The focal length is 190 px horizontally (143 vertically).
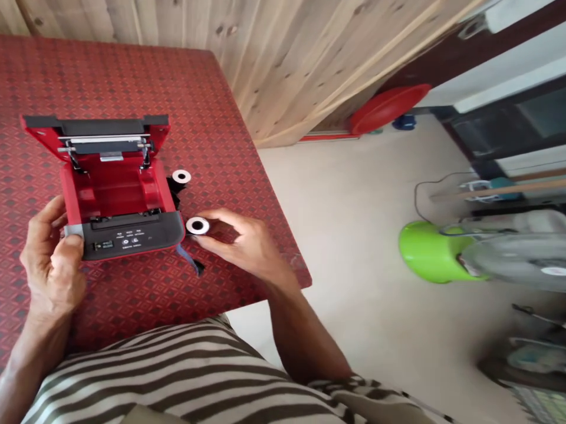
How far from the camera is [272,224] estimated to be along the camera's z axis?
406 mm

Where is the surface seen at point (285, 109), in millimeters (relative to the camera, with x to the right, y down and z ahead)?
(12, -656, 1051)

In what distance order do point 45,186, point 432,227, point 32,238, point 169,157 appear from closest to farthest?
point 32,238, point 45,186, point 169,157, point 432,227

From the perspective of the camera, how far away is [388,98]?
1.83 meters

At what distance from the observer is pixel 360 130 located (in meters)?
2.04

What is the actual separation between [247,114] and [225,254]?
3.173 feet

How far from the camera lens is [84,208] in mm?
150

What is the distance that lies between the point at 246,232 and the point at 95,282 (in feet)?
0.75

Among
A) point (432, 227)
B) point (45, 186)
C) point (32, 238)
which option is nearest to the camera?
point (32, 238)

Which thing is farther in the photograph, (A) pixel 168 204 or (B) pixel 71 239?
(A) pixel 168 204

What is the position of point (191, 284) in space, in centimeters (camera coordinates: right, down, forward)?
(-12.5, 15.2, 27.3)

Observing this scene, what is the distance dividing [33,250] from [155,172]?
0.568 feet

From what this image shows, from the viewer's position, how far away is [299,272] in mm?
418

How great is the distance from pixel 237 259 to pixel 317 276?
1678mm

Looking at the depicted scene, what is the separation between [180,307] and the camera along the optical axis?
10.01 inches

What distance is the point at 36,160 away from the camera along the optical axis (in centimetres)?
15.0

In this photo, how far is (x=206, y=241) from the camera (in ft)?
0.78

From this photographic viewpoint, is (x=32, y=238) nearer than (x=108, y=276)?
Yes

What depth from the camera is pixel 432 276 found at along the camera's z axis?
2.20 meters

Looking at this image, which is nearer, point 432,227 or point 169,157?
point 169,157

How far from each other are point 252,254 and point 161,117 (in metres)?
0.22

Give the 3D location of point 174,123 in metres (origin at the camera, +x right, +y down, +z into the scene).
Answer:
(-0.186, -0.233, 0.322)

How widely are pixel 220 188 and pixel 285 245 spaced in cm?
18.6
